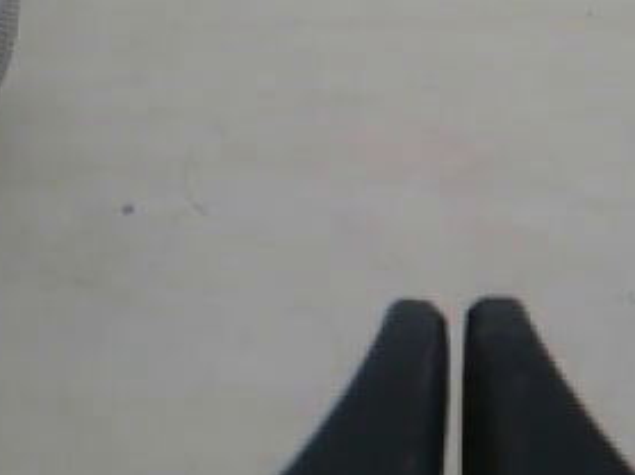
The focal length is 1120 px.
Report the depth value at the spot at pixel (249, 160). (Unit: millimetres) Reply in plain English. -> The camera is separated from the spot at pixel (249, 160) by 406 millimetres.
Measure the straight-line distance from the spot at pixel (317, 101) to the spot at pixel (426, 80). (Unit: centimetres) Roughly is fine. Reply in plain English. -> The spot at pixel (317, 101) and the spot at pixel (426, 80) sit about 4 centimetres from each other.
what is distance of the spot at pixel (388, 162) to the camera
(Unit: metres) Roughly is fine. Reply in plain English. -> The camera sees the spot at pixel (388, 162) at a depth of 0.40 metres.
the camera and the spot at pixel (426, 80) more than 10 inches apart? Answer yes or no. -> yes
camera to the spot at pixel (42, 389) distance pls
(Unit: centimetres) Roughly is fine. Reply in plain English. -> The spot at pixel (42, 389) has a depth from the camera of 34 centimetres.
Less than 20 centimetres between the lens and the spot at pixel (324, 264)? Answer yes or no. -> no
